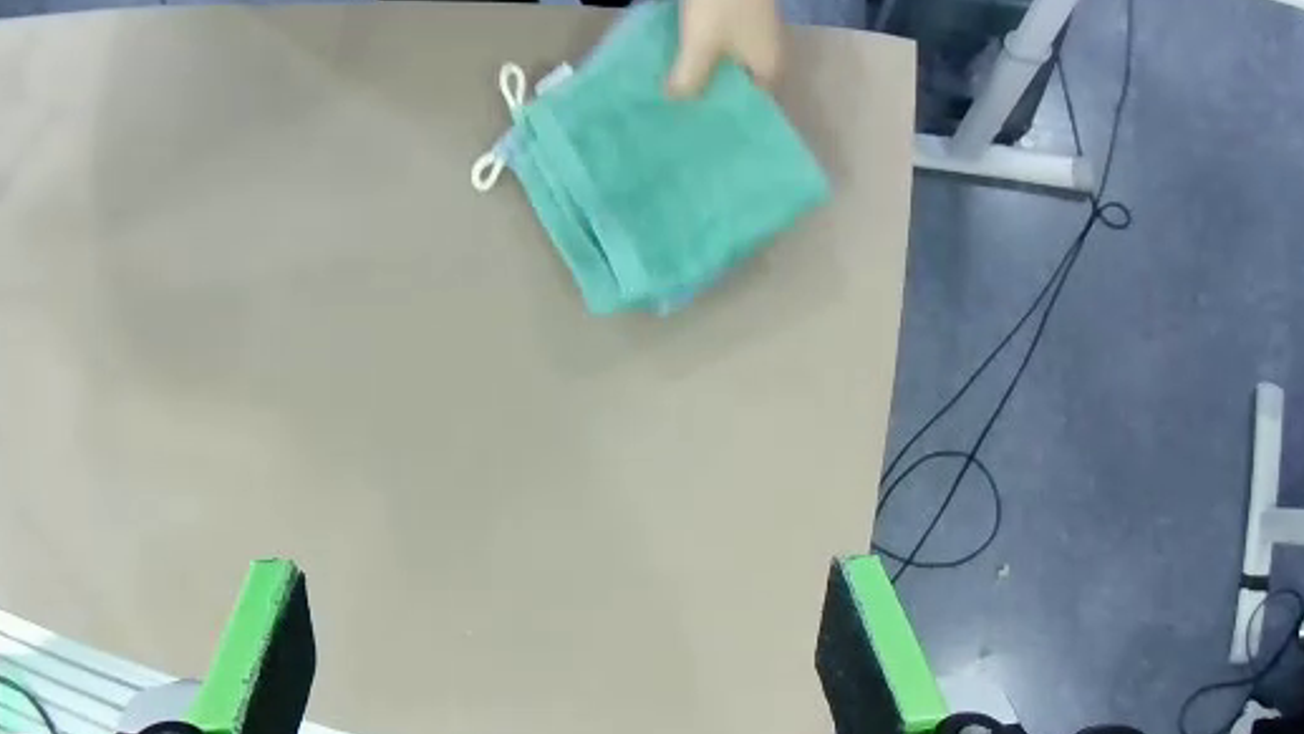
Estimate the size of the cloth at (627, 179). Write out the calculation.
Actual size ≈ 18.0 cm
Edge pixels: (551, 236), (754, 86)
Size in pixels = √((754 − 551)² + (236 − 86)²) = 252 px
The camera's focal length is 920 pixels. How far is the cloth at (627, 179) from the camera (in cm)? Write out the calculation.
Depth = focal length × actual size / size in pixels = 920 × 18.0 / 252 = 65.7 cm
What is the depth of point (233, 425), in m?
0.72
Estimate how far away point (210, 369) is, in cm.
73.2
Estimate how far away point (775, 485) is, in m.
0.63
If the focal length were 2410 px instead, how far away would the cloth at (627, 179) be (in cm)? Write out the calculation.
Depth = focal length × actual size / size in pixels = 2410 × 18.0 / 252 = 172.1 cm
